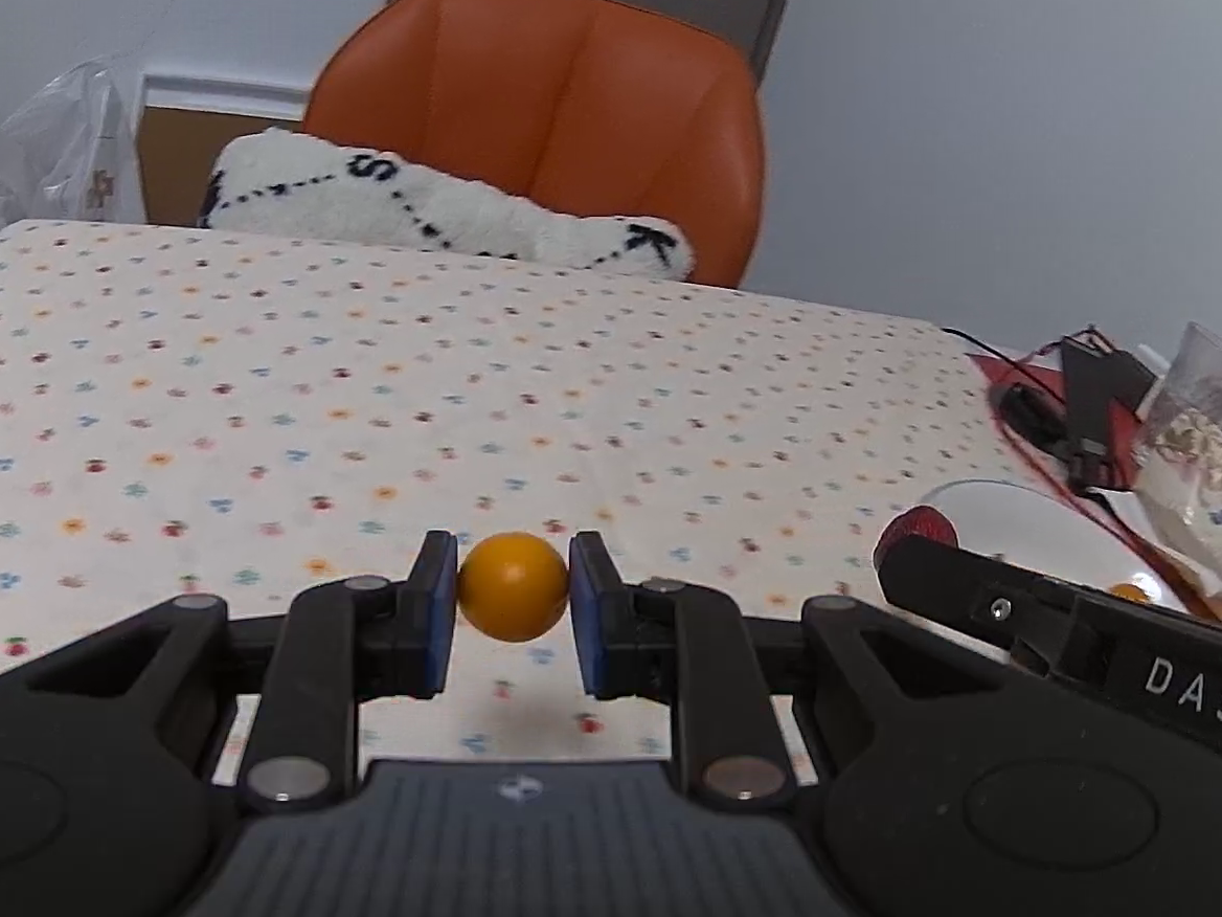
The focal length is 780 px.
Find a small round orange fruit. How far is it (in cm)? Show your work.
Pixel: (513, 585)
Edge pixels: (513, 533), (513, 643)
Apparent size = 643 - 533 = 110 px
Physical size: about 2.1 cm
Distance from the camera = focal length * physical size / apparent size = 780 * 2.1 / 110 = 14.9 cm
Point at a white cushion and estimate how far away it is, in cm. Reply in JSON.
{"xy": [443, 211], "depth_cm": 71.7}
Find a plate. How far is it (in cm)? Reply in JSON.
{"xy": [1008, 510], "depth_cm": 32.4}
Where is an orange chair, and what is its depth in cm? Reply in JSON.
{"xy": [558, 128], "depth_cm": 80.6}
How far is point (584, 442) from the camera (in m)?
0.352
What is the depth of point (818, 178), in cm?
151.3
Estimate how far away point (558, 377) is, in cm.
39.5
